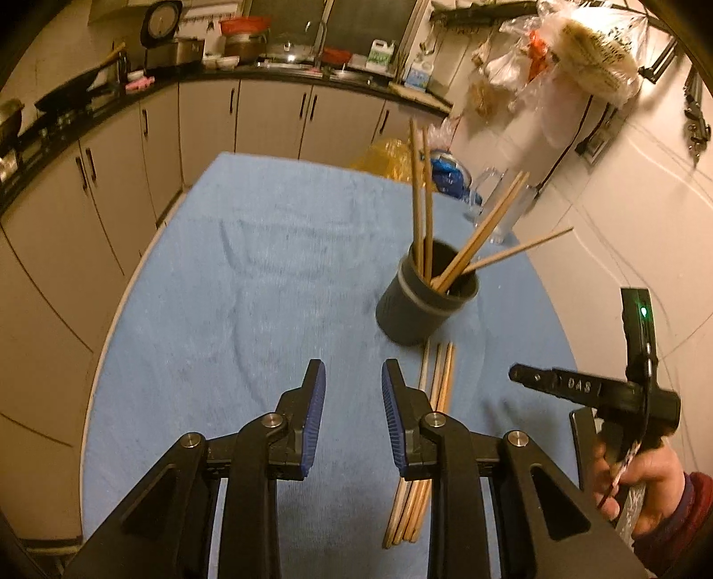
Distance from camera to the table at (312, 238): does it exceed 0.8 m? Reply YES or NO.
NO

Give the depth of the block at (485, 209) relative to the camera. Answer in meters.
block not visible

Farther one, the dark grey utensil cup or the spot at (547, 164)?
the spot at (547, 164)

